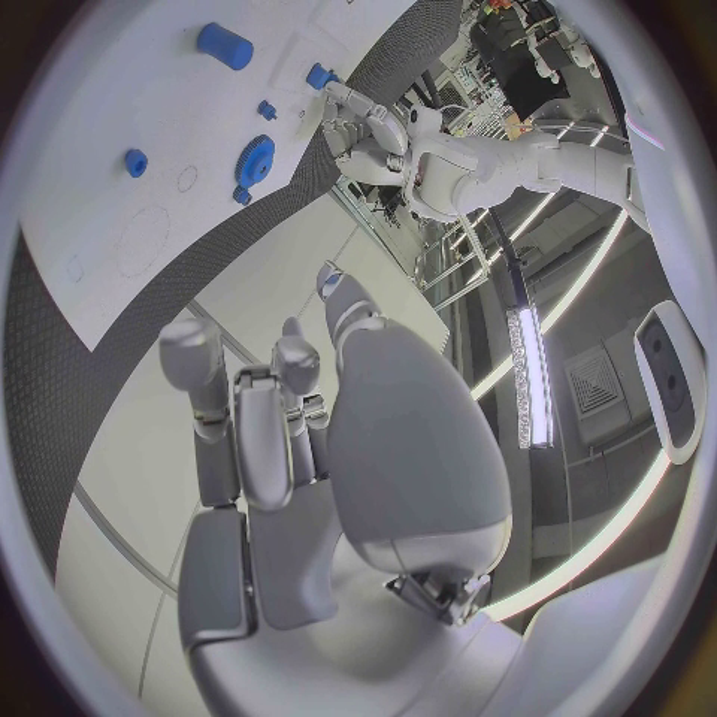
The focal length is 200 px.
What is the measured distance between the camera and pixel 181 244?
0.607 ft

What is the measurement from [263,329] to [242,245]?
2.194 ft

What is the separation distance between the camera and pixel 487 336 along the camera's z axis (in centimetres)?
240.7

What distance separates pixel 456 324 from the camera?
261.6 centimetres

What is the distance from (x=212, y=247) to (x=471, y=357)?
2883 mm

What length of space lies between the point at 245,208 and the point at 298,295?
3.016 ft

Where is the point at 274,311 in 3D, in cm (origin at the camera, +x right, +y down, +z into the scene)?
(-43.9, -21.1, 107.5)

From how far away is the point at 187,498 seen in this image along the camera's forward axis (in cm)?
87.5

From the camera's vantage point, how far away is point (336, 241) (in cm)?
131.4

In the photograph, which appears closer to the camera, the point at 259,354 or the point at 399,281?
the point at 259,354

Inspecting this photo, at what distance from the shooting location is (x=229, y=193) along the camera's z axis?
20.9 cm

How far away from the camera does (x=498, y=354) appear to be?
2.191m

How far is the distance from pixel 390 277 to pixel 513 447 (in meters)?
1.994

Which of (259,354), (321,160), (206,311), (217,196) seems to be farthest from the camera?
(259,354)

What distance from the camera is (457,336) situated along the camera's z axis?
8.431ft

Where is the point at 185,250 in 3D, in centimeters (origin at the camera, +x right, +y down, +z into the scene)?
(-23.8, -12.4, 21.5)

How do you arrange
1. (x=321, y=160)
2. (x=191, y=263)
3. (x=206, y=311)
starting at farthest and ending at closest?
(x=206, y=311) > (x=321, y=160) > (x=191, y=263)

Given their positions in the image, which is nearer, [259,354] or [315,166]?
[315,166]

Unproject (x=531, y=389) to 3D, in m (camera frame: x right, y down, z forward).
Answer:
(0.568, 0.078, 0.493)

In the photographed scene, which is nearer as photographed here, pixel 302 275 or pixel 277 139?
pixel 277 139

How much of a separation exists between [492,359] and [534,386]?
2156mm

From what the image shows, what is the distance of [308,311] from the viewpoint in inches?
48.61

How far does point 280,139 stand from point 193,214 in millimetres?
150
